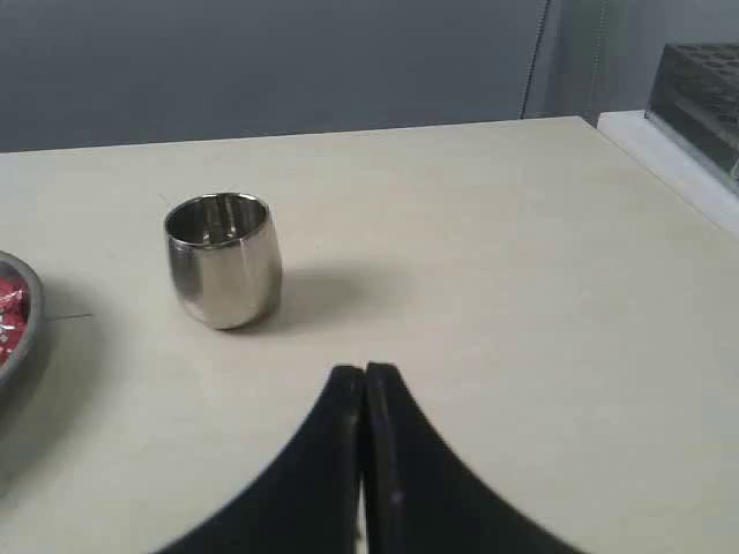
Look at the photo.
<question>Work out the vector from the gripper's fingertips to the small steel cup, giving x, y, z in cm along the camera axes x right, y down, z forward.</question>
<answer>(-7.6, -1.1, 24.5)</answer>
